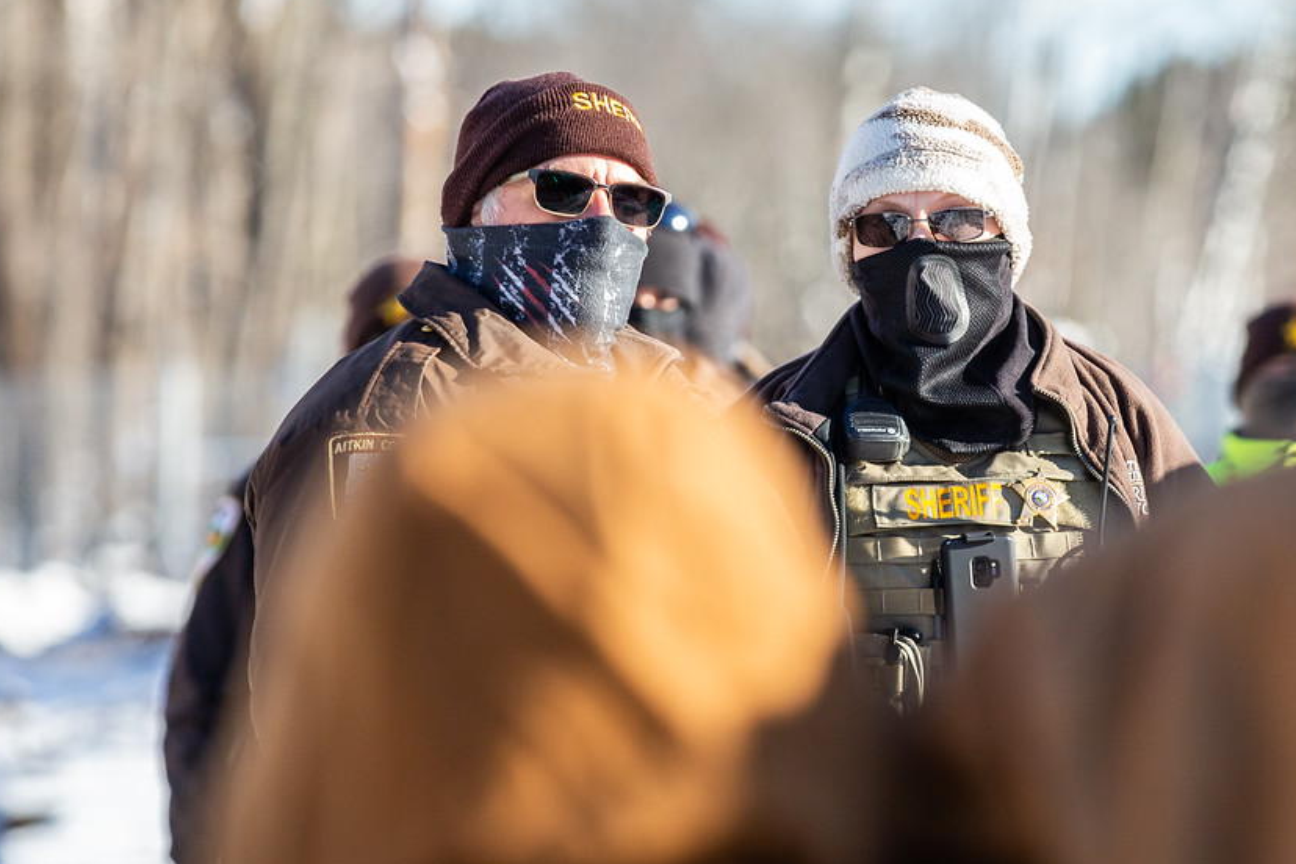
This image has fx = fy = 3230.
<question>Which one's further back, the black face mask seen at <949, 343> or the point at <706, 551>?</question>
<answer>The black face mask seen at <949, 343></answer>
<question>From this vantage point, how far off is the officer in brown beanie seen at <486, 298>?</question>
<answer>3.61 m</answer>
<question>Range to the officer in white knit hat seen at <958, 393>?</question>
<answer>3.73 m</answer>
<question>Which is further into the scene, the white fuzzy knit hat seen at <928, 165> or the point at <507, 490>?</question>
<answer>The white fuzzy knit hat seen at <928, 165></answer>
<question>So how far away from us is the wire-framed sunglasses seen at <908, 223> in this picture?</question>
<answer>3.79 m</answer>
